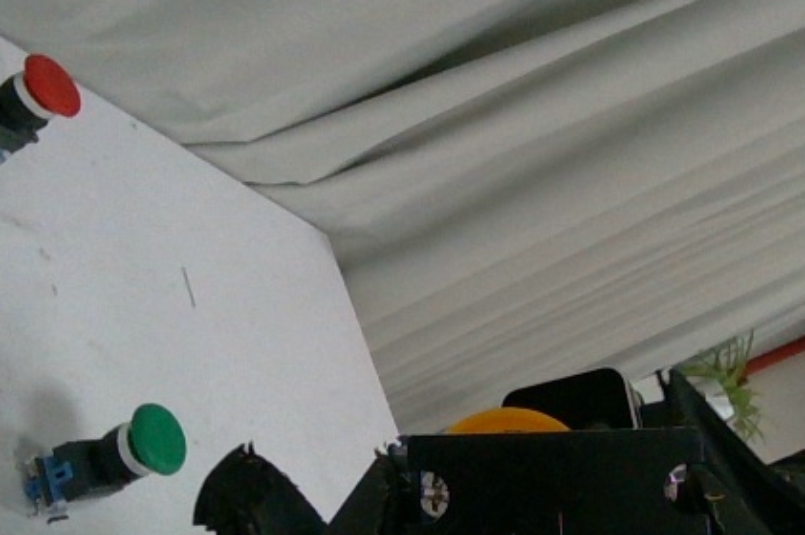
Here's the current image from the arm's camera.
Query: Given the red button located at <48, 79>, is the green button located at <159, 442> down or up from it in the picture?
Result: Down.
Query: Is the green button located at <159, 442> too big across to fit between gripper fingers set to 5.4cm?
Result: No.
